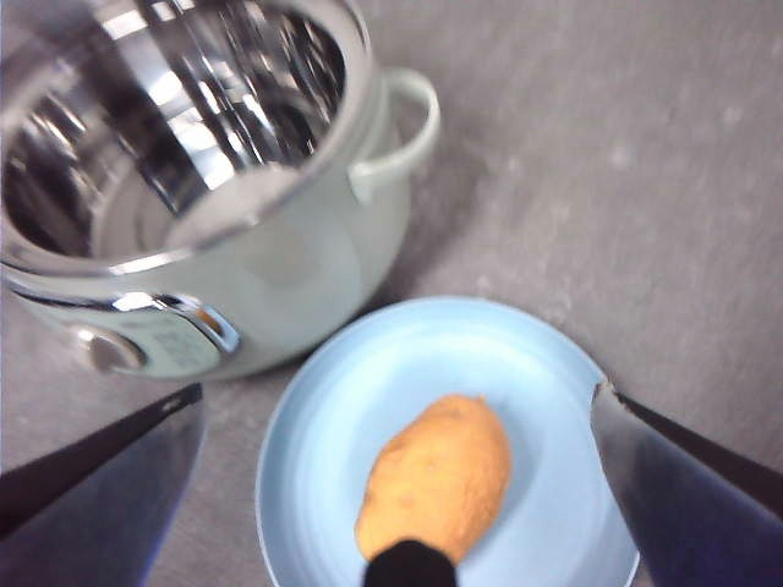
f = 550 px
Measured across, the potato comes to 6.3 centimeters.
The range from the camera to the steamer is 39.6 centimeters.
